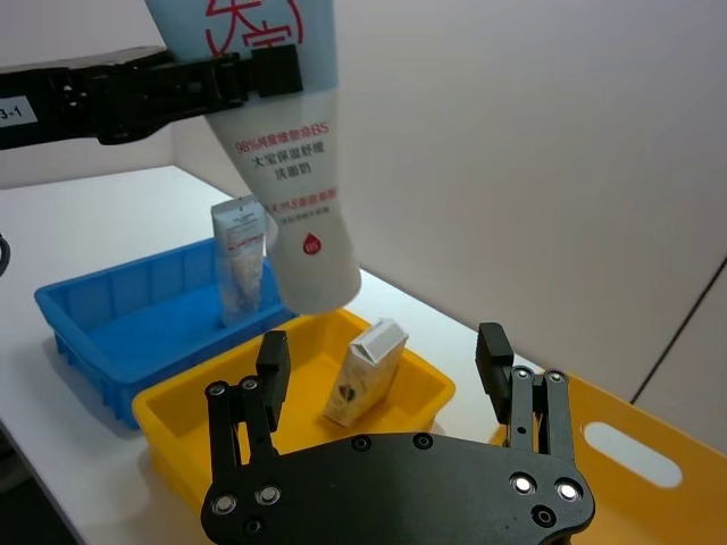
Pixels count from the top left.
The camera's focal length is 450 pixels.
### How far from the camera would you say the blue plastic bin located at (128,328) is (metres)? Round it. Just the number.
0.52

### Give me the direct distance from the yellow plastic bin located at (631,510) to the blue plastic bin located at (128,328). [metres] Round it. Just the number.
0.56

